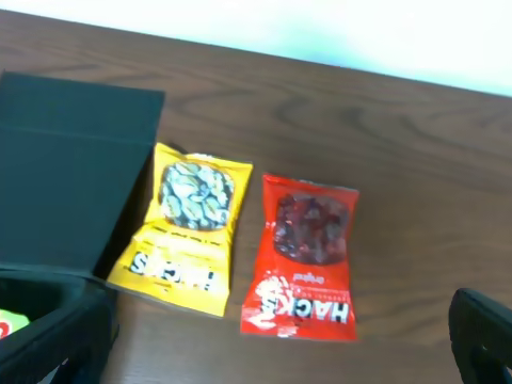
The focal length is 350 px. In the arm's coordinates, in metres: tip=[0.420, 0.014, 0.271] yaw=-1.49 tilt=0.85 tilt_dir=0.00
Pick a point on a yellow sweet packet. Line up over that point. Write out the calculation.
Yellow sweet packet: at (173, 266)
Spot straight below the gripper: (248, 336)
Error right in the image ≈ -0.077 m
Error up in the image ≈ 0.062 m
Image right, in the arm's axes = (cos(yaw), sin(yaw)) = (cos(-1.49), sin(-1.49)) = (0.081, -0.997)
Image up, in the arm's axes = (-sin(yaw), cos(yaw)) = (0.997, 0.081)
Move = error right × image right + error up × image up = -0.077 × (0.081, -0.997) + 0.062 × (0.997, 0.081) = (0.056, 0.082) m
Goal = tip + move = (0.420, 0.014) + (0.056, 0.082) = (0.476, 0.096) m
Length of the move = √(0.056² + 0.082²) = 0.099 m
Lined up before the move (within 0.02 m)? 0.099 ≥ 0.02, so no
